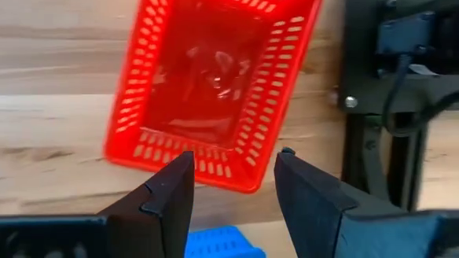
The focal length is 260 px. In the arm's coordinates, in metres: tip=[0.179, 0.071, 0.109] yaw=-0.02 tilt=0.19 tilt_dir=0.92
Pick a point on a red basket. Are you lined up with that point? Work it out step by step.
Red basket: pixel (211, 81)
Spot straight below the gripper: (207, 109)
Gap right in the image ≈ 0.004 m
Gap up in the image ≈ 0.026 m
Image right, in the arm's axes = (cos(yaw), sin(yaw)) = (cos(-0.02), sin(-0.02)) = (1.000, -0.020)
Image up, in the arm's axes = (-sin(yaw), cos(yaw)) = (0.020, 1.000)
Move = gap right × image right + gap up × image up = 0.004 × (1.000, -0.020) + 0.026 × (0.020, 1.000) = (0.005, 0.026) m
Target = tip + move = (0.179, 0.071) + (0.005, 0.026) = (0.184, 0.097) m
Distance to move = √(0.005² + 0.026²) = 0.026 m
Lined up (within 0.02 m)? 0.026 ≥ 0.02, so no
